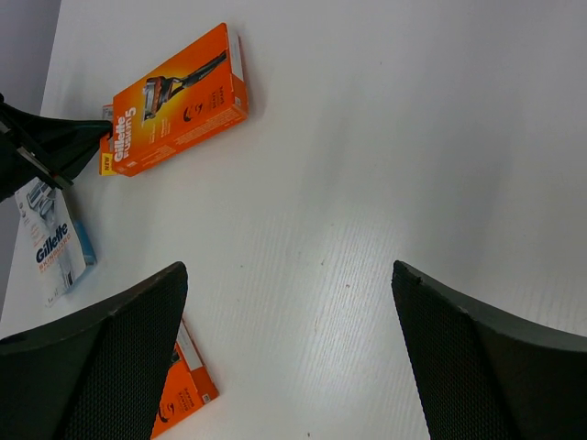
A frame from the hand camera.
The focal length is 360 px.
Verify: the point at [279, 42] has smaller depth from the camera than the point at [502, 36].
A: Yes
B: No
B

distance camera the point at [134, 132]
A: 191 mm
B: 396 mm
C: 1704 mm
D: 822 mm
B

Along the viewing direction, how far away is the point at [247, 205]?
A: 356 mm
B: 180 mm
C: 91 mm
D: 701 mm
A

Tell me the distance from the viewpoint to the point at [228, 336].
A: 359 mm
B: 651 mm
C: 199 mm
A

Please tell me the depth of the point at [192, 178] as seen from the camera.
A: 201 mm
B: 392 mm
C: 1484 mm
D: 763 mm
B

